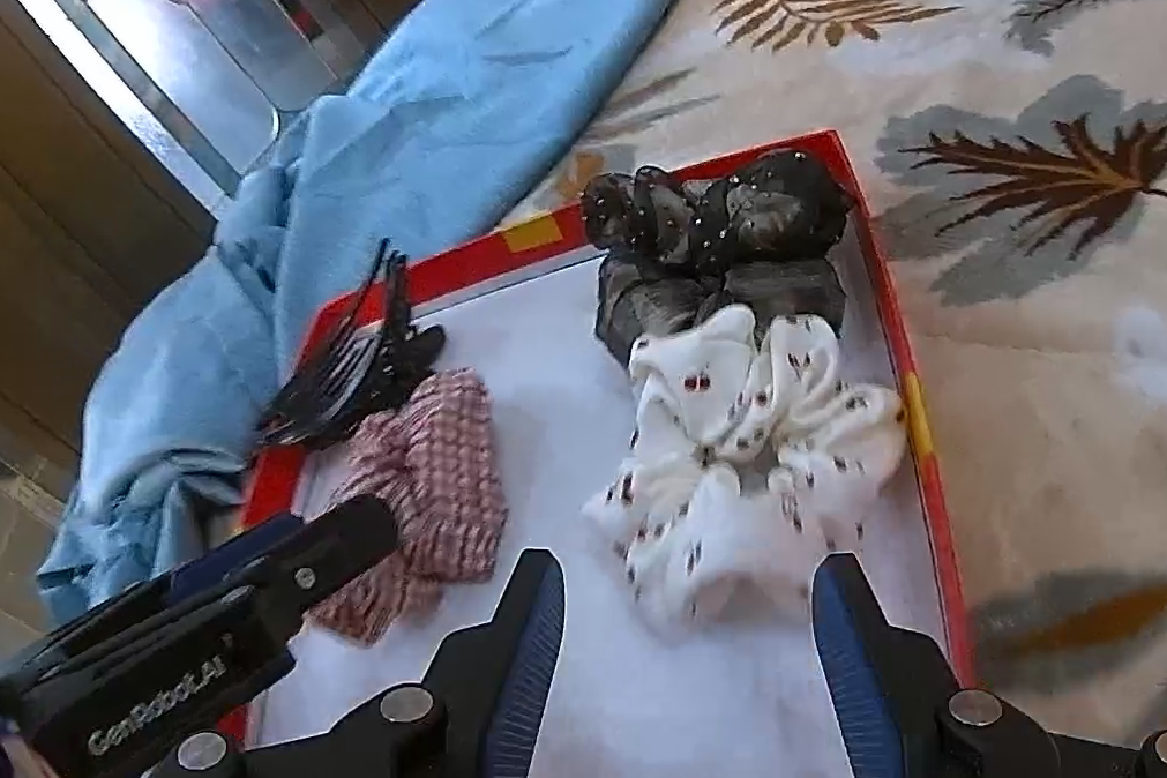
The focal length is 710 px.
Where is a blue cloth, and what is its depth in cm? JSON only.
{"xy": [468, 98], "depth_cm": 47.1}
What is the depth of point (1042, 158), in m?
0.244
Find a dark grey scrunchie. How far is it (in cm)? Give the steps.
Position in the image: (722, 237)
Endpoints: (598, 270), (842, 238)
Apparent size = sqrt((842 - 598)^2 + (270 - 238)^2) = 246 px
Actual size: about 8.0 cm
Depth = focal length * actual size / apparent size = 710 * 8.0 / 246 = 23.1 cm
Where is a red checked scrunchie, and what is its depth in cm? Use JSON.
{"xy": [444, 468], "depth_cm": 21.7}
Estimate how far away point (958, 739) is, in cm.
6.9
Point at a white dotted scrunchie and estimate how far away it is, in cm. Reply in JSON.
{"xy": [745, 456], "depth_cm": 17.2}
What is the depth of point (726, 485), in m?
0.159
